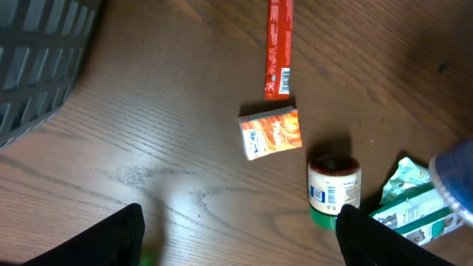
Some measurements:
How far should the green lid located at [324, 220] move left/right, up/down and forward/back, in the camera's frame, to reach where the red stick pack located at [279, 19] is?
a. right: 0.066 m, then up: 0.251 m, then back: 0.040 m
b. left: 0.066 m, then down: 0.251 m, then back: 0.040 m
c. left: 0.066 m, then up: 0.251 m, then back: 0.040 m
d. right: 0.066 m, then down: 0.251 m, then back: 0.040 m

c

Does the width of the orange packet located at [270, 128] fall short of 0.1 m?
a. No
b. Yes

b

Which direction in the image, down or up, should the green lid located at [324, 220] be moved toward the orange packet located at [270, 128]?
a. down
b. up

b

